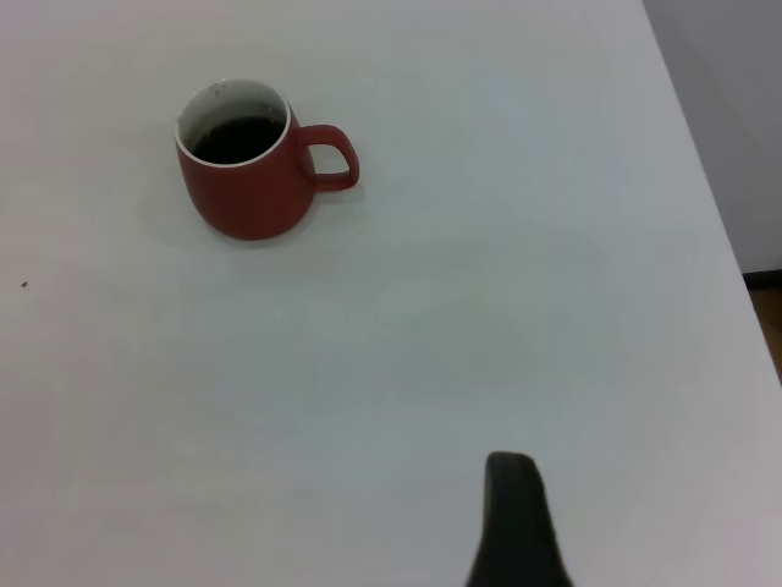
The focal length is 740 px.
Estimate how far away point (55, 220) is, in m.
0.569
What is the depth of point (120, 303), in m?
0.534
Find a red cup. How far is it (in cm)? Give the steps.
Position in the image: (252, 185)
Endpoints: (211, 85), (302, 217)
Size in pixels = √((302 - 211)² + (217 - 85)²) = 160 px
Physical size ≈ 11.1 cm
Depth = focal length · physical size / size in pixels = 740 · 11.1 / 160 = 51.3 cm
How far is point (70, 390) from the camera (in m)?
0.503
